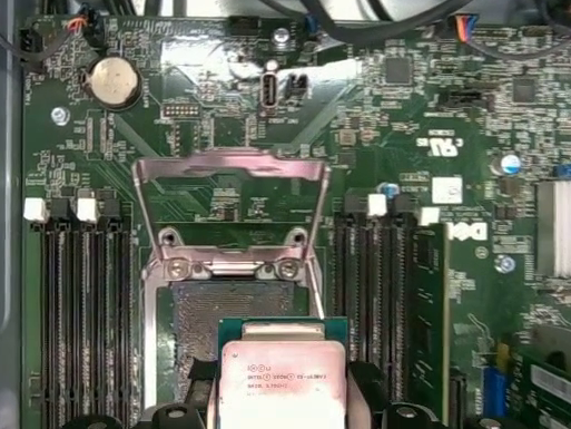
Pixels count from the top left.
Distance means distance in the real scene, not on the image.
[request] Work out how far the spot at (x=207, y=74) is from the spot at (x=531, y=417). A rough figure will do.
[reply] Around 190 millimetres.
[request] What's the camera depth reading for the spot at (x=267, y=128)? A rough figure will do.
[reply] Around 193 millimetres.
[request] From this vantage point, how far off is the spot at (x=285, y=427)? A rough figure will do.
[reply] Around 151 millimetres.
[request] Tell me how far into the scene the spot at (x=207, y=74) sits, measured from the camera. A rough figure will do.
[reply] Around 190 millimetres.
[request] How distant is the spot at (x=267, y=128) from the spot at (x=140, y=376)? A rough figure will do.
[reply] Around 120 millimetres.
